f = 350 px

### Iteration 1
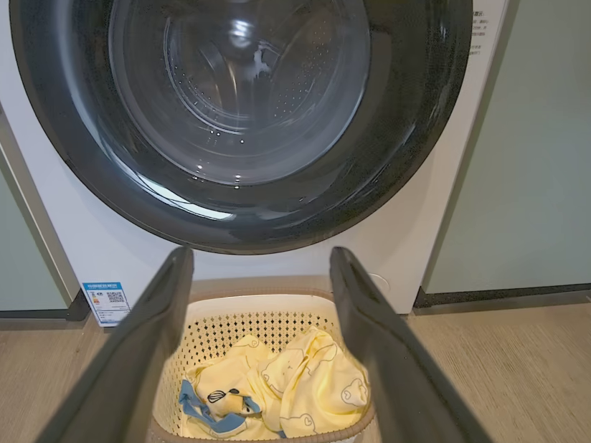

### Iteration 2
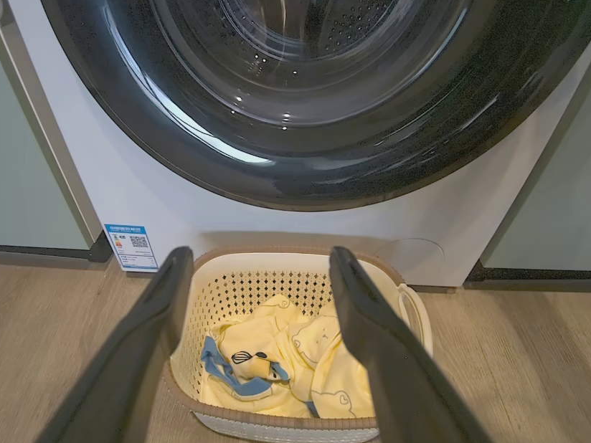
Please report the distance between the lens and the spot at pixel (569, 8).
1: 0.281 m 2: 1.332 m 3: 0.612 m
1: 0.281 m
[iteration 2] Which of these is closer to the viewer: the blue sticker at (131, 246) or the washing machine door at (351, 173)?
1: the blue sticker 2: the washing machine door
2: the washing machine door
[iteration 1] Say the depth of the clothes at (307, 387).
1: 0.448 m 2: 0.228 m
1: 0.448 m
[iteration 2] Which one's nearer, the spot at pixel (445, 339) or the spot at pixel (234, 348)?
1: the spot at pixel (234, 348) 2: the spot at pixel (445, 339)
1: the spot at pixel (234, 348)
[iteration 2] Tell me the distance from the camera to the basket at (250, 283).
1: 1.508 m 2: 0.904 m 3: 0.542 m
3: 0.542 m
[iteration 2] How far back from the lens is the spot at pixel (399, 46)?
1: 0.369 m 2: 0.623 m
1: 0.369 m
